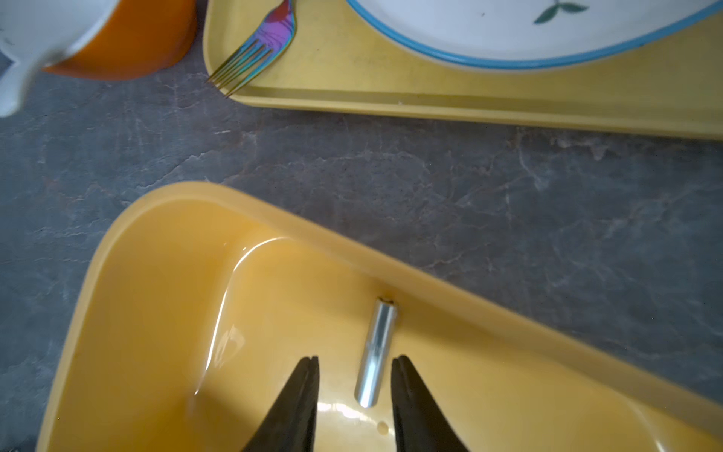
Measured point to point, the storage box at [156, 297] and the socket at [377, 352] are ten centimetres apart.
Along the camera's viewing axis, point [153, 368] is twelve centimetres out.
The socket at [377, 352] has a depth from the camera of twelve centimetres.
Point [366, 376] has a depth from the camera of twelve centimetres.
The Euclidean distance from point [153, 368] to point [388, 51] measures nineteen centimetres.
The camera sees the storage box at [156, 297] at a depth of eleven centimetres.
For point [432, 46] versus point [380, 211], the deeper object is point [380, 211].
